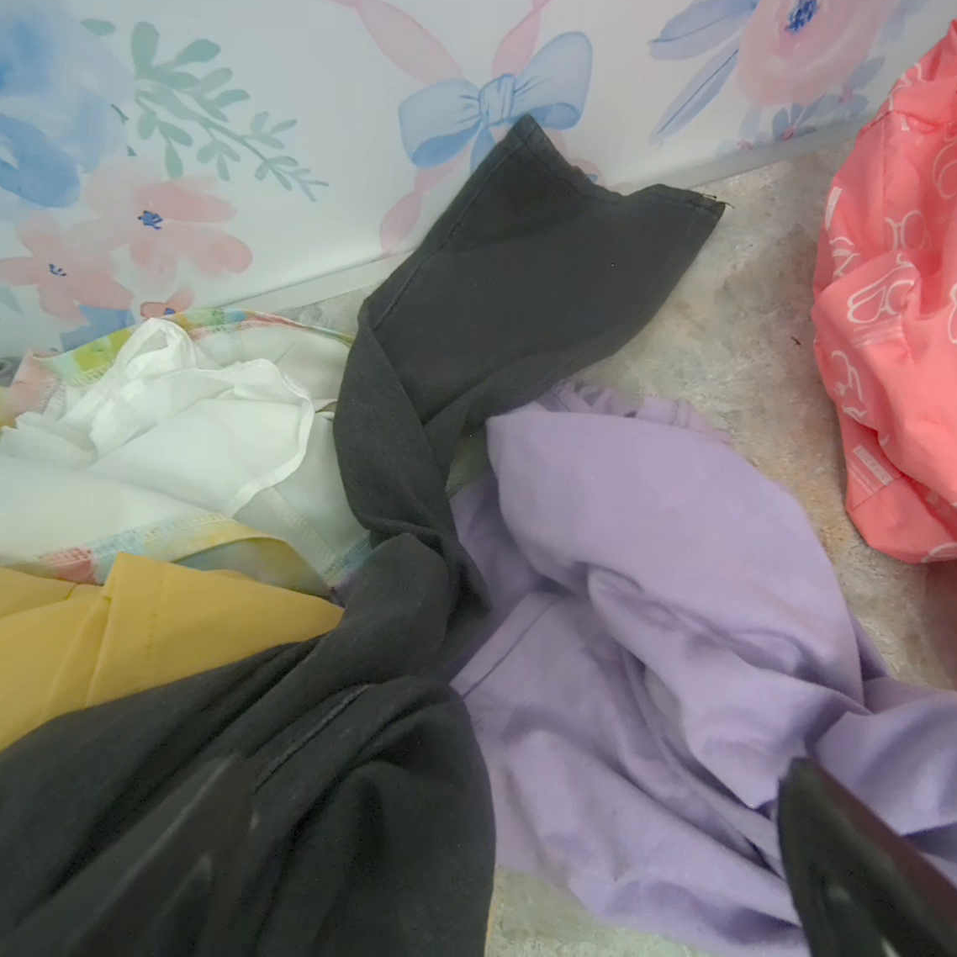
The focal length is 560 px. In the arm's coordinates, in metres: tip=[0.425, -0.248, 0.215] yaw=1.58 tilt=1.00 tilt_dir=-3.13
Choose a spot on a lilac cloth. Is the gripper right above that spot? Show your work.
Lilac cloth: at (678, 660)
Where the gripper would land: (508, 809)
Gap right in the picture ≈ 0.066 m
Gap up in the picture ≈ 0.045 m
Picture right, in the arm's axes = (cos(yaw), sin(yaw)) = (cos(1.58), sin(1.58)) = (-0.009, 1.000)
Picture up, in the arm's axes = (-sin(yaw), cos(yaw)) = (-1.000, -0.009)
Move = gap right × picture right + gap up × picture up = 0.066 × (-0.009, 1.000) + 0.045 × (-1.000, -0.009) = (-0.046, 0.066) m
Goal = tip + move = (0.425, -0.248) + (-0.046, 0.066) = (0.379, -0.182) m
Distance to move = √((-0.046)² + 0.066²) = 0.080 m
Lined up (within 0.02 m)? 0.080 ≥ 0.02, so no
